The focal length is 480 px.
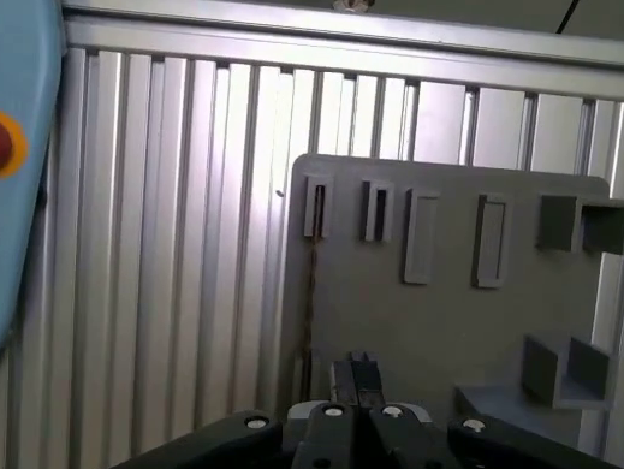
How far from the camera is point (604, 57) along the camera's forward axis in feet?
0.997

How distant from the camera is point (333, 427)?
0.110m

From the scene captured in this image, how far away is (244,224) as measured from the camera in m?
0.303

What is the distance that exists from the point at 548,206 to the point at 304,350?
0.178m

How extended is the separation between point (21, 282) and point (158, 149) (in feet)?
0.394

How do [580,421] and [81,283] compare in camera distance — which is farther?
[580,421]

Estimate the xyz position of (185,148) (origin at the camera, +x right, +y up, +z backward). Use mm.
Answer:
(-79, 54, -297)

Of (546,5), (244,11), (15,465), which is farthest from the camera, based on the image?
(546,5)

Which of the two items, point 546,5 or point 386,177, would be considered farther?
point 546,5

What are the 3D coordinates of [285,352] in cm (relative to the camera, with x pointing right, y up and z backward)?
(-1.7, -7.6, -30.6)

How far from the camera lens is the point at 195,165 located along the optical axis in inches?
11.68

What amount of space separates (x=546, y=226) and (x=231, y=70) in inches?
8.66

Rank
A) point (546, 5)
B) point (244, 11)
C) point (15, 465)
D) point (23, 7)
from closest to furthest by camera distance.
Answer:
point (23, 7)
point (244, 11)
point (15, 465)
point (546, 5)

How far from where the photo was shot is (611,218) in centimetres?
28.5

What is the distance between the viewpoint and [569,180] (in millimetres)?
306

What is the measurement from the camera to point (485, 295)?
0.308 metres

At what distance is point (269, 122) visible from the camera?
0.976ft

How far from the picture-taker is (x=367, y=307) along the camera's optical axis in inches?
11.97

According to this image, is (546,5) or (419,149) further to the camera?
(546,5)

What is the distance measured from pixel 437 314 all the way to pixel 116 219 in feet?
0.699

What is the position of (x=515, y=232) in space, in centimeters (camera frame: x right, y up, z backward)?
(13.1, 0.1, -30.5)

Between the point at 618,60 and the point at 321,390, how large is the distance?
0.941ft

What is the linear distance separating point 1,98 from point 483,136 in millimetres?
284
